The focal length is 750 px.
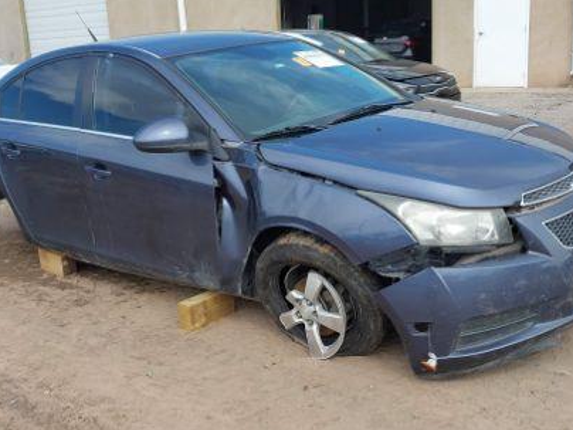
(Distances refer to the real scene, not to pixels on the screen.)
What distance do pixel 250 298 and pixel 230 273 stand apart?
0.20 m

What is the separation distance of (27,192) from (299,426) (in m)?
2.86

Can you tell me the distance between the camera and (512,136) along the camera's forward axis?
3.94 meters

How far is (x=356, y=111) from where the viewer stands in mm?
4371

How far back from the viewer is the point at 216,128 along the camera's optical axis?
4.01 meters

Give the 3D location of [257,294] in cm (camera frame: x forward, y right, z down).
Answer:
(407, -16, 43)

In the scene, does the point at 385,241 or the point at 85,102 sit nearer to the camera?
the point at 385,241

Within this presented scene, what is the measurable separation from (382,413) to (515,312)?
0.74 m

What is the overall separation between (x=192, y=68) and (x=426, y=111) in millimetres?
1385

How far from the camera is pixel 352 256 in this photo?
11.4 feet

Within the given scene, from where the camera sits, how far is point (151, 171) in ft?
14.0

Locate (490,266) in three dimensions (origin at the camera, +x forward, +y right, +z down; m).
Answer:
(3.26, 0.88, 0.22)

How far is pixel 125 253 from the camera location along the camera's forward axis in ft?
15.2

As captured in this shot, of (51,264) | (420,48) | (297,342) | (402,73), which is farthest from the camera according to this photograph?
(420,48)

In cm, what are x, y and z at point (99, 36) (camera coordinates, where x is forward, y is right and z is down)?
(2274, -560, -537)

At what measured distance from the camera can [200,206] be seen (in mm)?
4085

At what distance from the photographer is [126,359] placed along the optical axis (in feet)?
13.5

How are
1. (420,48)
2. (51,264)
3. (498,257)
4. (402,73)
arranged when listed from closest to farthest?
(498,257), (51,264), (402,73), (420,48)

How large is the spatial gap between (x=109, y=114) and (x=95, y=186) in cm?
45

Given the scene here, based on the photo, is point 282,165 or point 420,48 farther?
point 420,48

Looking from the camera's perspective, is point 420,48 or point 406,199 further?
point 420,48

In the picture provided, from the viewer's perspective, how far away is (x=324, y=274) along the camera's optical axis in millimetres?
3713

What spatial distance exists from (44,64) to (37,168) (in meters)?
0.71
